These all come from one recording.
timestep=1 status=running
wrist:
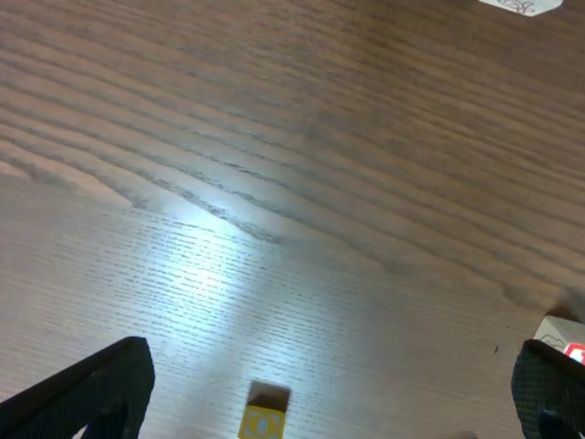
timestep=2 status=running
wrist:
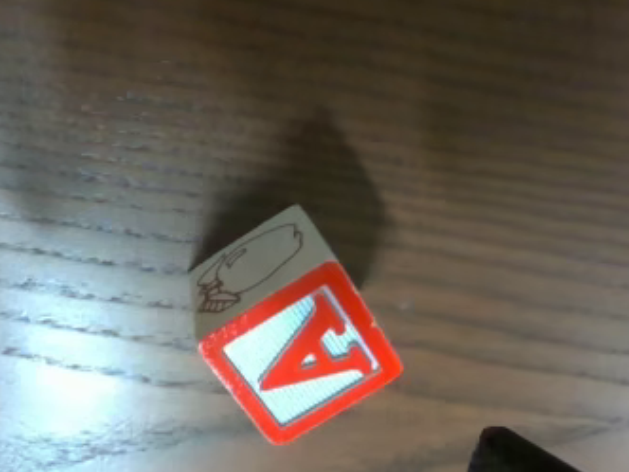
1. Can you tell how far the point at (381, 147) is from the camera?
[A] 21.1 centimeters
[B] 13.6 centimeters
B
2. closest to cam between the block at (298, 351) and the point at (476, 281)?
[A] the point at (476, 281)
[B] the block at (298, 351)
B
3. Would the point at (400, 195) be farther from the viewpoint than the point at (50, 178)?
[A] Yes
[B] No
A
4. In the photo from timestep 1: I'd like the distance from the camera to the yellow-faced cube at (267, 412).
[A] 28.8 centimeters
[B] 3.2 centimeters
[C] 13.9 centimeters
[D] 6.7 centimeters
A
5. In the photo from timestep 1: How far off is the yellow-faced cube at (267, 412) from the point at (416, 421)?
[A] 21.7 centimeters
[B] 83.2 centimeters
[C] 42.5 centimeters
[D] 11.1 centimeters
D
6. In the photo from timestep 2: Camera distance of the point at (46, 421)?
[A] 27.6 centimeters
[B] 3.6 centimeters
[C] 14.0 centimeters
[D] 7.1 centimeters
C
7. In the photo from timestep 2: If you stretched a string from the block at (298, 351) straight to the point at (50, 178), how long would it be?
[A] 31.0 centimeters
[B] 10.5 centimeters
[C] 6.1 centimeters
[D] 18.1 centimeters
C
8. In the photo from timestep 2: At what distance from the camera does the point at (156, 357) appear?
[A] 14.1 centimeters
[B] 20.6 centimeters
A
